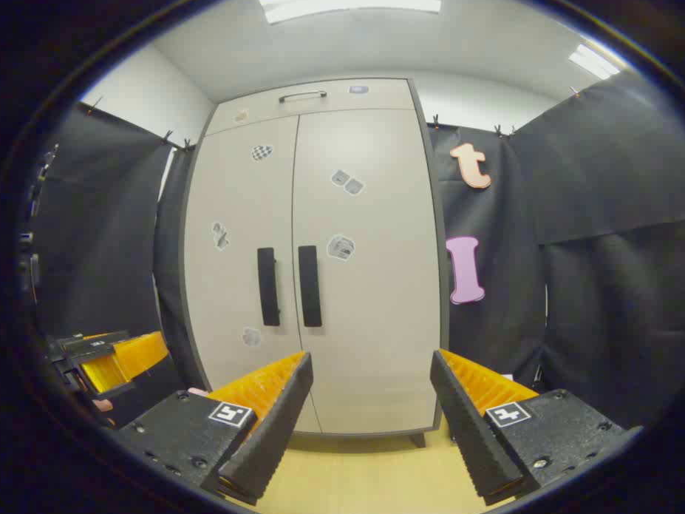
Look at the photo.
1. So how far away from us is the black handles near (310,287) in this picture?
37.0 centimeters
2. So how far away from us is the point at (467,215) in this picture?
88.3 centimeters
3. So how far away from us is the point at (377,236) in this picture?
39.4 centimeters
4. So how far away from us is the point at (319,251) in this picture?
40.3 centimeters
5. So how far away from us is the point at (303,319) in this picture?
36.9 centimeters
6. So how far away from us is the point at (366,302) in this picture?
39.2 centimeters
